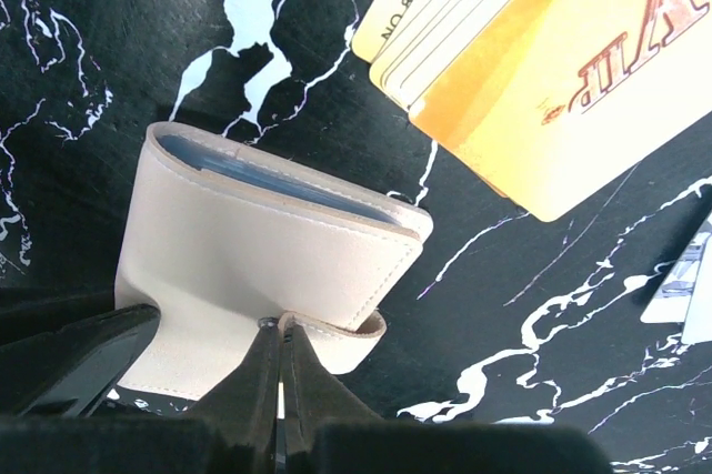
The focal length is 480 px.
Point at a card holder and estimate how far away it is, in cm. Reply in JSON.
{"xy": [260, 238], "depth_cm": 12.8}
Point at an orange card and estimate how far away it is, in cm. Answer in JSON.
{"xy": [582, 100], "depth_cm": 10.5}
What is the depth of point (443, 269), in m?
0.151
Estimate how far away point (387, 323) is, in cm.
17.1
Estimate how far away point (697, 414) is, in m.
0.207
